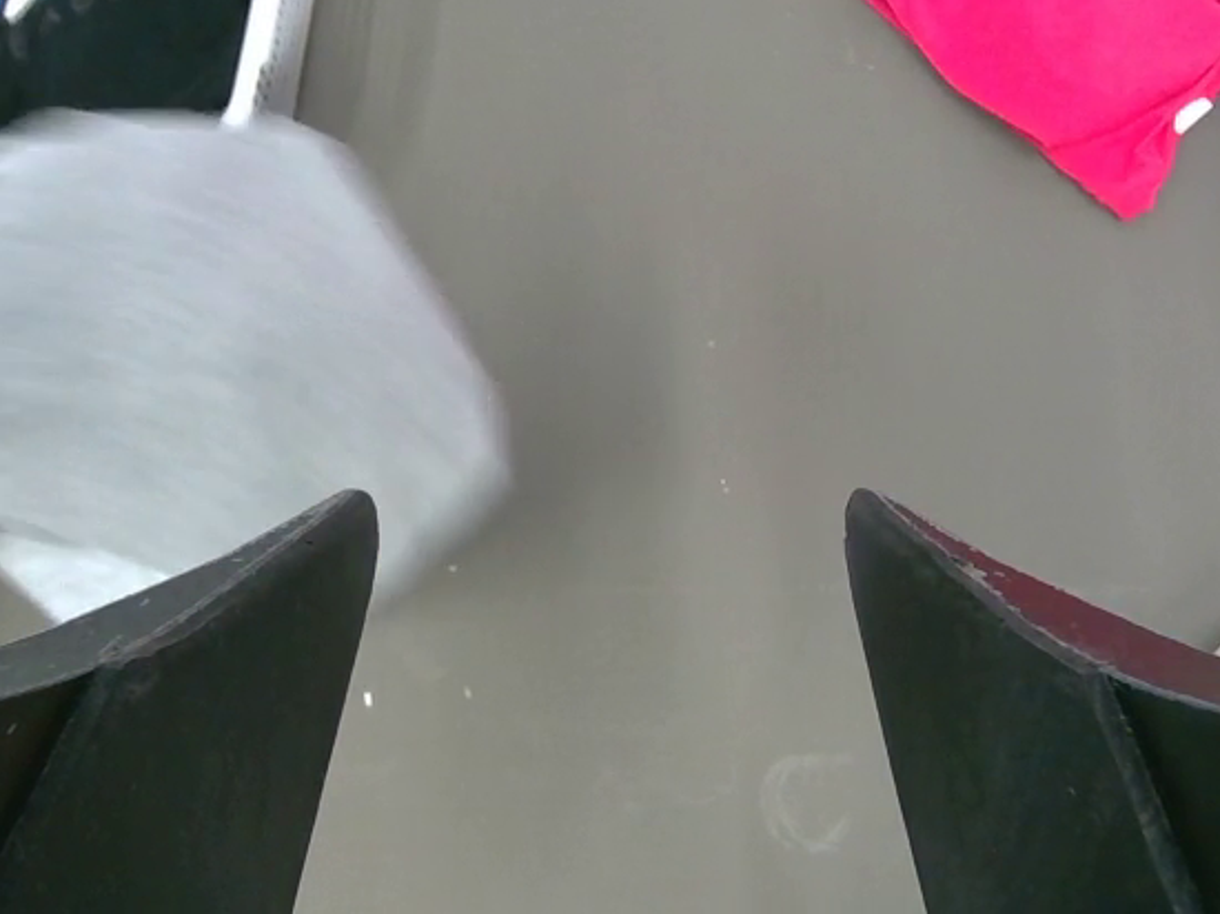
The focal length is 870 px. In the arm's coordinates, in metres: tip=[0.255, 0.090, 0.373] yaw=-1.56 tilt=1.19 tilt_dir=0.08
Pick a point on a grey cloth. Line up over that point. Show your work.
Grey cloth: pixel (189, 336)
Spot straight below the gripper: (730, 621)
Offset right in the image: about -0.145 m
Offset up in the image: about 0.070 m
Image right, in the arm's axes = (cos(yaw), sin(yaw)) = (cos(-1.56), sin(-1.56)) = (0.011, -1.000)
Image up, in the arm's axes = (-sin(yaw), cos(yaw)) = (1.000, 0.011)
Move = offset right * image right + offset up * image up = -0.145 * (0.011, -1.000) + 0.070 * (1.000, 0.011) = (0.068, 0.146) m
Goal = tip + move = (0.255, 0.090) + (0.068, 0.146) = (0.323, 0.236) m
Length of the move = sqrt(0.068^2 + 0.146^2) = 0.161 m
Lined up already (within 0.02 m)? 0.161 >= 0.02, so no
